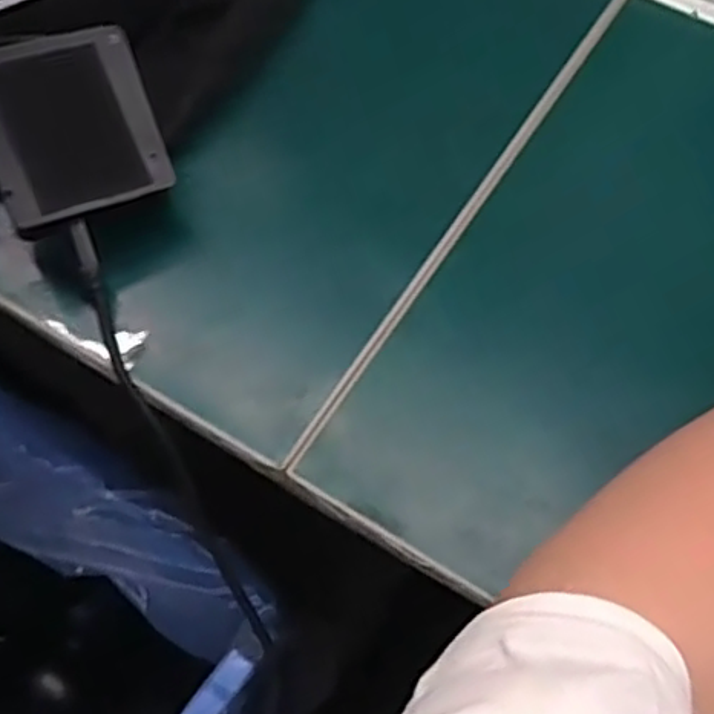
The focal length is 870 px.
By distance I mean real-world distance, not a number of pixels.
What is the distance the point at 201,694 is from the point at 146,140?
290 millimetres

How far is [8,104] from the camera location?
37.6 cm

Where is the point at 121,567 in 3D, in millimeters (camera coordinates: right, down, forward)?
(-144, 129, 543)

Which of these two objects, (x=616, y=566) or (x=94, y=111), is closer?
(x=616, y=566)

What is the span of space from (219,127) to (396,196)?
98 millimetres

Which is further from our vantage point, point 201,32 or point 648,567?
point 201,32

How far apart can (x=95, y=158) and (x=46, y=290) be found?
2.64 inches

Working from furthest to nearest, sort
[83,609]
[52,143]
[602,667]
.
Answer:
1. [83,609]
2. [52,143]
3. [602,667]

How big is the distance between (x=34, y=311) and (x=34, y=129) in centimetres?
8.0

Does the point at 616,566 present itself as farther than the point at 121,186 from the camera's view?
No

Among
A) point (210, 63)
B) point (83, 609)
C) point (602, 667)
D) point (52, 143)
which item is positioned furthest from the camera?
point (83, 609)

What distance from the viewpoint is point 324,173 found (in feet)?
1.51

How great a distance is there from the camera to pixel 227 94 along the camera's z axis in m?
0.45

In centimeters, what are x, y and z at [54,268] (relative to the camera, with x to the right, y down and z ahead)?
(-14.2, -4.1, 41.3)

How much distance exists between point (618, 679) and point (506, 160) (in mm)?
271

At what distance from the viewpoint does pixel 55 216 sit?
38.1cm

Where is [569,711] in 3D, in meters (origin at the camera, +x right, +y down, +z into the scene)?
(0.053, 0.089, 0.221)

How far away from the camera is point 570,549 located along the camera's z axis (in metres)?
0.35

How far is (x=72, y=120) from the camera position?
0.38m

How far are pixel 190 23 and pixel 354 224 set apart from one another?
0.14m

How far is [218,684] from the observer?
47.5 cm

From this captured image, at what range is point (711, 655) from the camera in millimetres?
328

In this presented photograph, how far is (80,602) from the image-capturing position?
650mm
